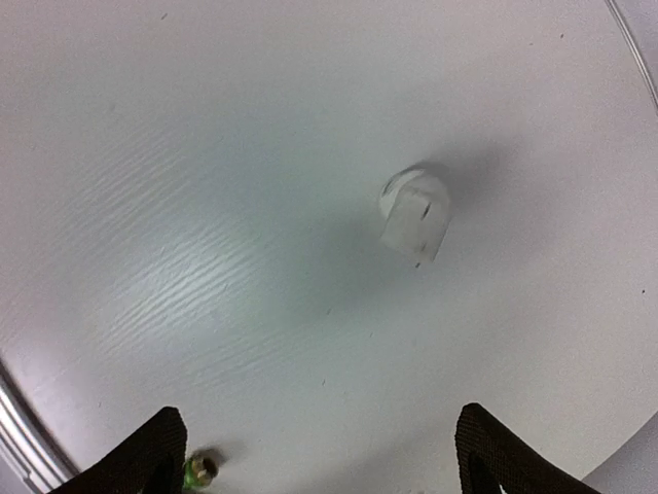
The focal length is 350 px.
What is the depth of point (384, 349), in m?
0.250
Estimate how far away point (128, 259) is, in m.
0.233
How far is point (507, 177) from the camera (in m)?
0.237
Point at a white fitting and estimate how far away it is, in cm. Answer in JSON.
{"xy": [414, 200], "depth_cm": 23.6}
